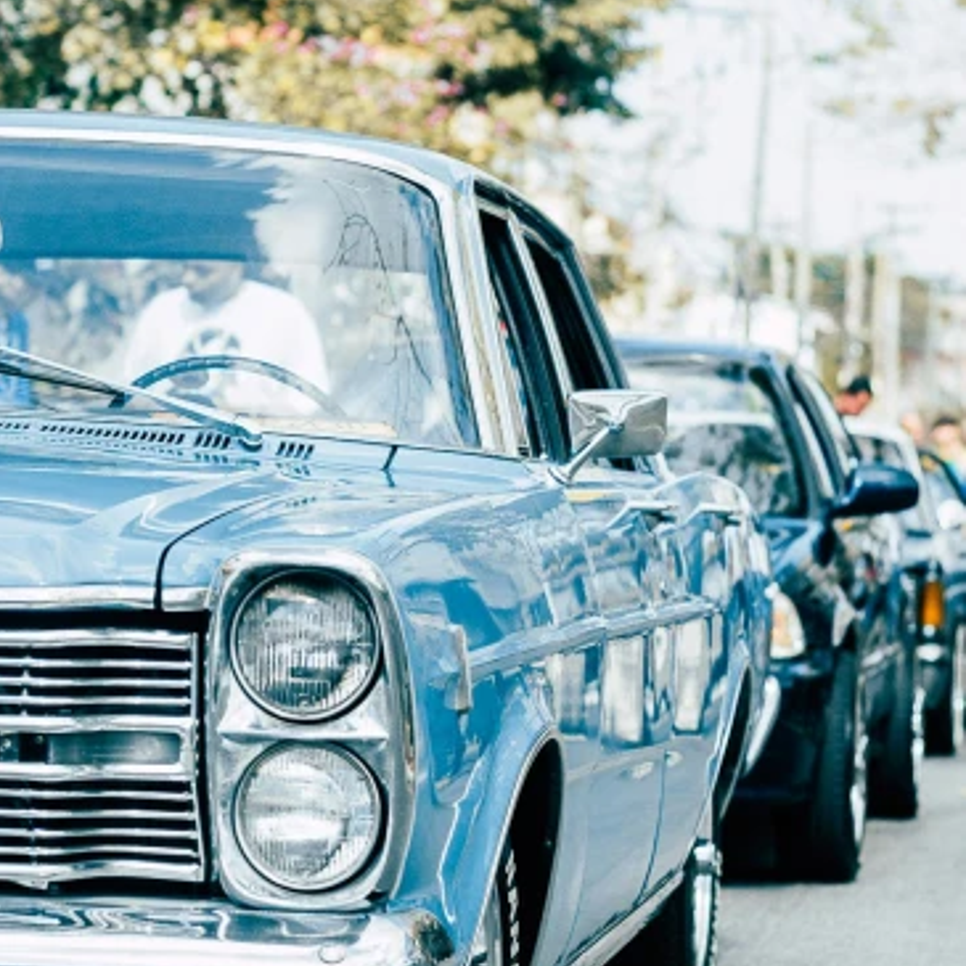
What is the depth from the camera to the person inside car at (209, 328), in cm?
540.6
